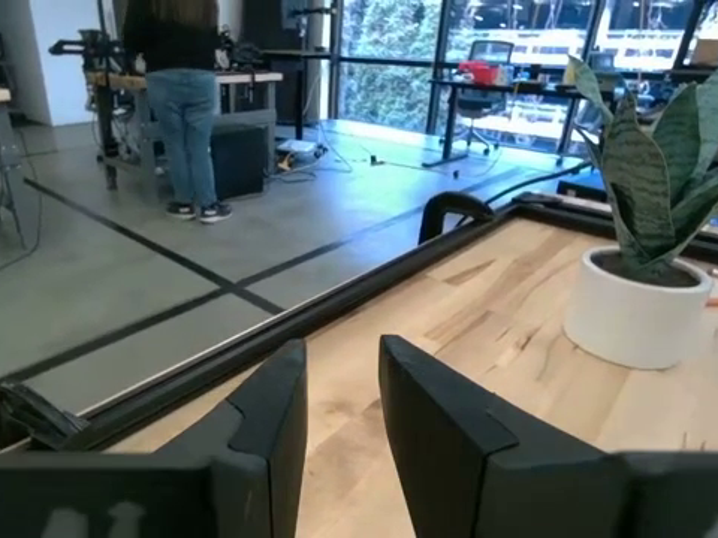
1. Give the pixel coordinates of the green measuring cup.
No green measuring cup visible
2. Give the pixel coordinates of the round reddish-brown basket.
Round reddish-brown basket not visible
